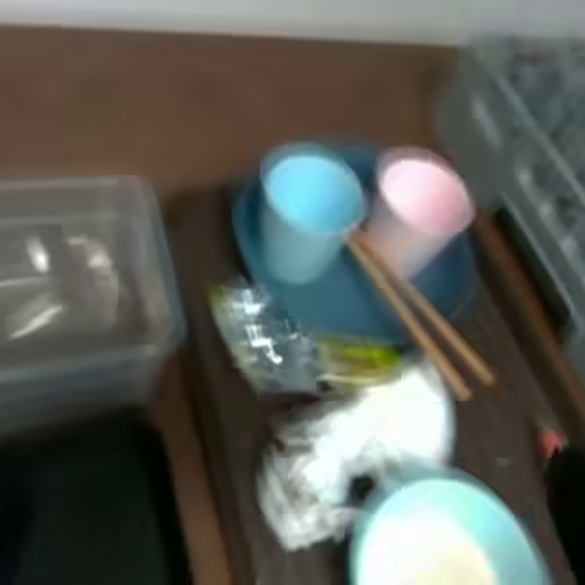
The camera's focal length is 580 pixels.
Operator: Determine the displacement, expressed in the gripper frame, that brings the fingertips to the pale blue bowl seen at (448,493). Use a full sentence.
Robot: Shift 102 mm to the right, 226 mm down and 201 mm forward.
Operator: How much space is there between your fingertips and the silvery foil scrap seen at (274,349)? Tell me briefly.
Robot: 326 mm.
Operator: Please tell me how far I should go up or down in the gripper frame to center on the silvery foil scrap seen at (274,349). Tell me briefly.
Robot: It's 166 mm down in the gripper's frame.
